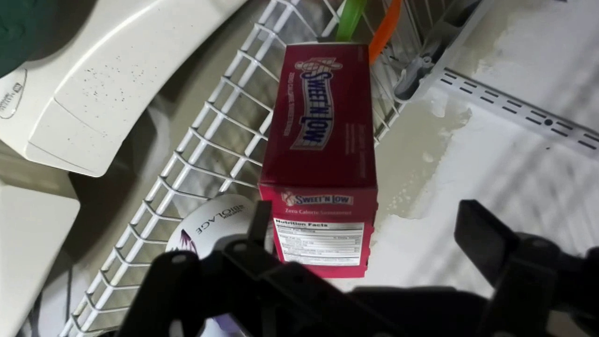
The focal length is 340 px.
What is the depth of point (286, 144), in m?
0.204
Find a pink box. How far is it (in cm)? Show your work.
Pixel: (322, 140)
Endpoints: (263, 160), (375, 160)
Apparent size = 375 - 263 = 112 px
Real size ≈ 6.4 cm
Distance = focal length × real size / apparent size = 340 × 6.4 / 112 = 19.4 cm
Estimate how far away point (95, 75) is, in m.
0.411
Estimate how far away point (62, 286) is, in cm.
86.1
